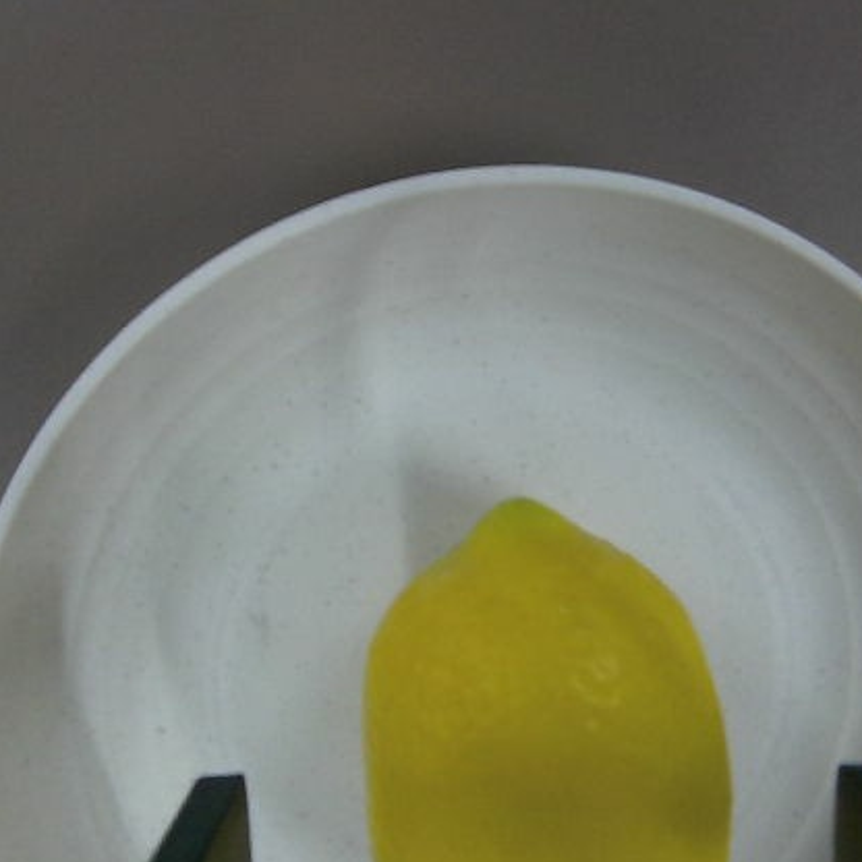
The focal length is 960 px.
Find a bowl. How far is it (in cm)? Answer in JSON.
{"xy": [614, 349], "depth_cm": 18.5}
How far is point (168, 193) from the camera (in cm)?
17.9
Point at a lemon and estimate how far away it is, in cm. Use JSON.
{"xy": [550, 780], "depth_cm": 13.7}
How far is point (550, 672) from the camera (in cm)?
13.8
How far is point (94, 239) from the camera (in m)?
0.18
